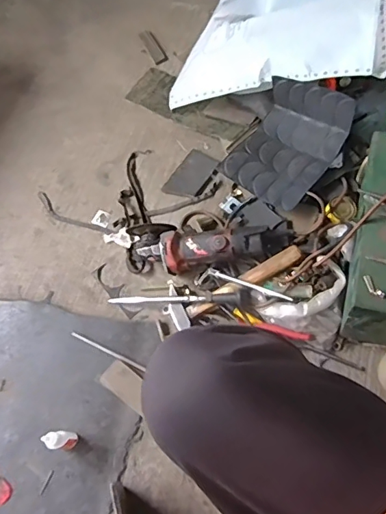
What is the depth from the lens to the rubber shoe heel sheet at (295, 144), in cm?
91.7
